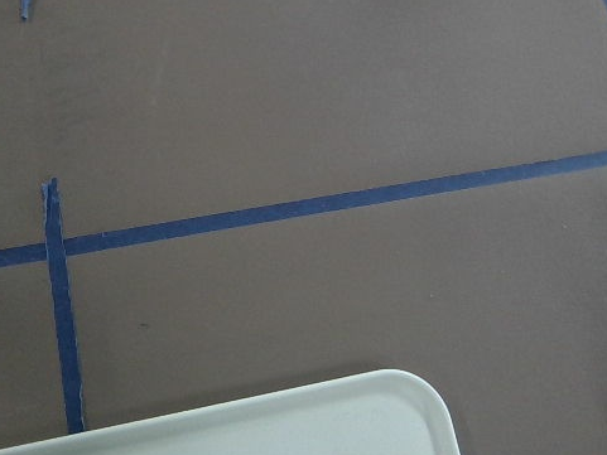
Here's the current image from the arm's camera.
Which would the camera see as farther away: the point at (536,407) or the point at (509,23)?
point at (509,23)
Which would the camera see as farther away: the point at (456,391) or the point at (526,130)?
point at (526,130)
Which would the camera see as farther away: the point at (312,441) or the point at (441,130)?
point at (441,130)
